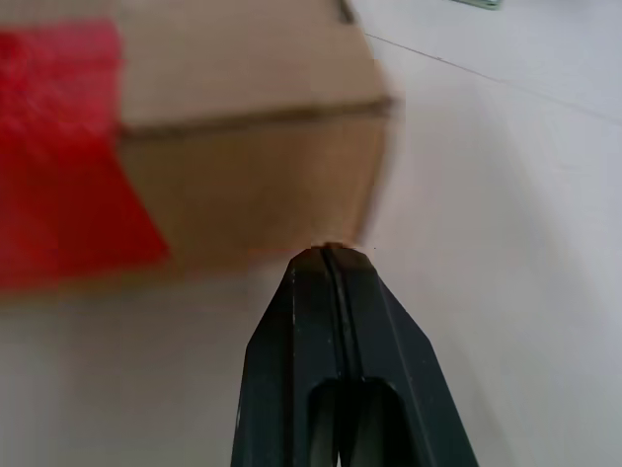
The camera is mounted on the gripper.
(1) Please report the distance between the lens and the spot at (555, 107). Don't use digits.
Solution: Seventeen centimetres.
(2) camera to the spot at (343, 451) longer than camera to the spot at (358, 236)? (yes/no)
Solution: No.
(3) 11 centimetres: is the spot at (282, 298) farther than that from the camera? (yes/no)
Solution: No.
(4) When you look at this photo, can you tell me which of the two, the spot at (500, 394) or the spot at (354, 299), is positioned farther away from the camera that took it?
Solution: The spot at (500, 394).
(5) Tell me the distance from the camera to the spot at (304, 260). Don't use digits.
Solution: Eight centimetres.
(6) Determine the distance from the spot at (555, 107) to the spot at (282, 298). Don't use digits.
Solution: Sixteen centimetres.
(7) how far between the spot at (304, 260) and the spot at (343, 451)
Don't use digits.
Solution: Three centimetres.
